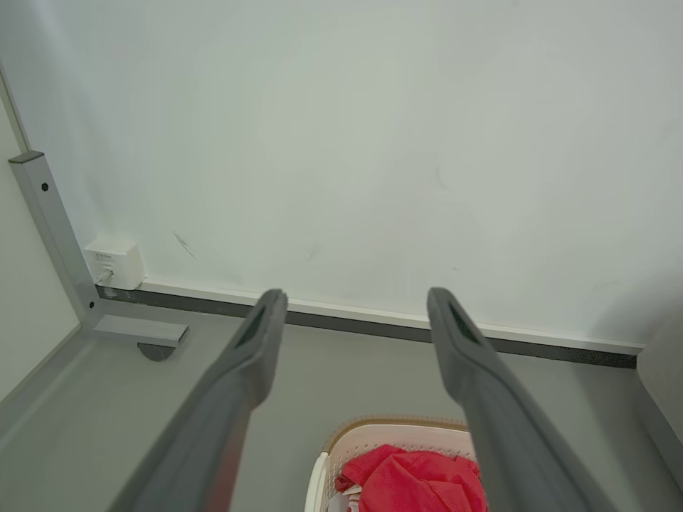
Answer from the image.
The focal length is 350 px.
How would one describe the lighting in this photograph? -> The scene is lit by soft, fairly even light, with only faint shadows.
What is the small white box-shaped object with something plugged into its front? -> An electrical socket
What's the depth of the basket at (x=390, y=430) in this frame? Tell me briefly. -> Around 439mm.
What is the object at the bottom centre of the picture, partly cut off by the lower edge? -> A basket holding cloth
